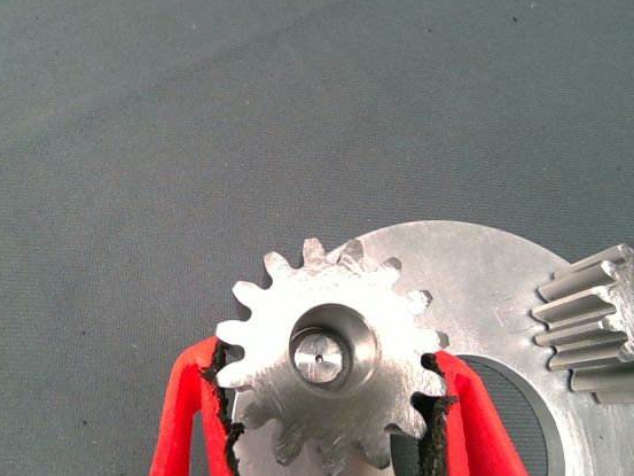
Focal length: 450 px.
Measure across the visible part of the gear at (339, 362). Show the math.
Real span ≈ 3.6 cm
Edge pixels: (268, 288), (409, 435)
Apparent span = √((409 − 268)² + (435 − 288)²) = 204 px
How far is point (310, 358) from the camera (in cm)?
9.5
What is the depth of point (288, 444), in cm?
7.4
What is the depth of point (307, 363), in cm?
9.4
